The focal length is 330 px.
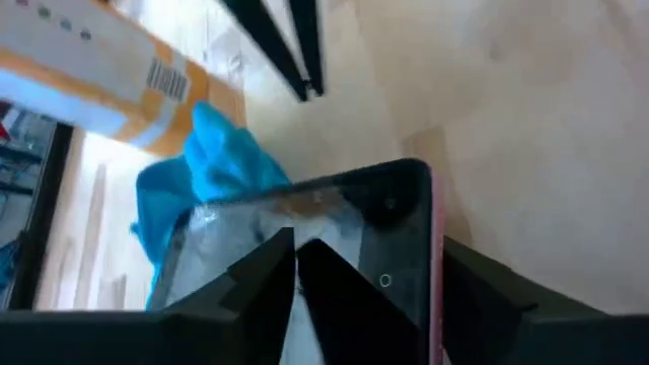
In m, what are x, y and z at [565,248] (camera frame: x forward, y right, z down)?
(0.104, 0.076, 0.020)

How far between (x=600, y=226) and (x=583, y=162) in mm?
22

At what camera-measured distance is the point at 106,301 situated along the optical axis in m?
0.26

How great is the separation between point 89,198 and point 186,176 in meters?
0.23

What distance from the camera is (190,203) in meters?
0.19

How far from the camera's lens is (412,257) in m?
0.08

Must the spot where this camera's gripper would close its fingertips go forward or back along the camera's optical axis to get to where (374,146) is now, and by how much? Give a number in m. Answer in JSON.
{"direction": "forward", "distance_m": 0.050}

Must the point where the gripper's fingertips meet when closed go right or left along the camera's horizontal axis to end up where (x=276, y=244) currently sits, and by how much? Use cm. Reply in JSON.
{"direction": "left", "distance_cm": 2.4}

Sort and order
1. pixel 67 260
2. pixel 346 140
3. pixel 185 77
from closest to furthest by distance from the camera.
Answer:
pixel 346 140
pixel 185 77
pixel 67 260

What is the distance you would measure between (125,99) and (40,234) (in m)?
0.30

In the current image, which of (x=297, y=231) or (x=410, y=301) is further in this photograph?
(x=297, y=231)

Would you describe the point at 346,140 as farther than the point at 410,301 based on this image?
Yes

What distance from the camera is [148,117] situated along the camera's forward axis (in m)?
0.23

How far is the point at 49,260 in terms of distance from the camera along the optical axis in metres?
0.36

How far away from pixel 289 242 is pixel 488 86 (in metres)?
0.11

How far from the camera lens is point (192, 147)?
17.1 centimetres

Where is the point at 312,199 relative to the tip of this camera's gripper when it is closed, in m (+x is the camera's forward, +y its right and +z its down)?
(0.005, -0.015, -0.014)

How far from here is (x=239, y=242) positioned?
0.13 m

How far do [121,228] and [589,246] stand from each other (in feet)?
1.05

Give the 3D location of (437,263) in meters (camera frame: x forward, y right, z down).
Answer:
(0.084, 0.028, 0.020)

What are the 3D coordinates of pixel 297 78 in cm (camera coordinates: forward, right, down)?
(12.3, -1.1, -4.0)

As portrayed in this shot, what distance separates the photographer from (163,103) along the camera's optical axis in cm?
23.1

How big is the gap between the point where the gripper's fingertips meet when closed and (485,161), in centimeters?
6.1

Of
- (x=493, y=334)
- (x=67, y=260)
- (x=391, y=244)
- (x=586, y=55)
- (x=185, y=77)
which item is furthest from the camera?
(x=67, y=260)

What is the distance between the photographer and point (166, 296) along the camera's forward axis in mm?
157

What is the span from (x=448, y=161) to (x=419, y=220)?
6.0cm

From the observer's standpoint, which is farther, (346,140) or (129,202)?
(129,202)
